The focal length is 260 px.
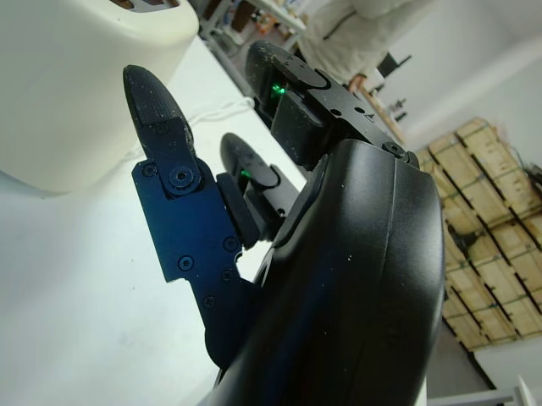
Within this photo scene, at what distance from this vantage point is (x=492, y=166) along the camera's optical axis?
2.266 meters

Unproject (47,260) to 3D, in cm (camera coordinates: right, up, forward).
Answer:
(-15.8, -4.5, 18.5)

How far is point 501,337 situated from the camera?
8.557ft

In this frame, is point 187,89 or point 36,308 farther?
point 187,89

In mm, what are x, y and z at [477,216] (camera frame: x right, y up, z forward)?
(2064, -159, 2446)

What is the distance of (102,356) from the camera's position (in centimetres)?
17.9

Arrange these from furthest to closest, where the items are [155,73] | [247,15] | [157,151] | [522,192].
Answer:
[247,15], [522,192], [155,73], [157,151]

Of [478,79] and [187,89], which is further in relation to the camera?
[478,79]

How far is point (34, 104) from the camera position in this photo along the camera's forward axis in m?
0.143

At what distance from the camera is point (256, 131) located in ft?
1.754

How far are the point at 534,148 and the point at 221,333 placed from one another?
3.630m

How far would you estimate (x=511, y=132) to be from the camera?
8.370 ft

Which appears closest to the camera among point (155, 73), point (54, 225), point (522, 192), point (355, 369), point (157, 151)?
point (355, 369)

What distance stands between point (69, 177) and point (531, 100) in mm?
3747

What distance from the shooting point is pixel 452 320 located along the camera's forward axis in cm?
287.1

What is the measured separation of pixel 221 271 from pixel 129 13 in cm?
14.2

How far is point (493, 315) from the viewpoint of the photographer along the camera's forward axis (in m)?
2.595

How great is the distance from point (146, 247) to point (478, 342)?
3.874 meters

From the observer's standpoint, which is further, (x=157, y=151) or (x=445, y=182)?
(x=445, y=182)

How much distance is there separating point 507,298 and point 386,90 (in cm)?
255.1

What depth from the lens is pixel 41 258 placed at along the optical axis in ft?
0.598

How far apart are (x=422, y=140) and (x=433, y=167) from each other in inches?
21.81

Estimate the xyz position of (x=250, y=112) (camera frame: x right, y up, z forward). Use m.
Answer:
(-0.030, 0.193, 0.562)
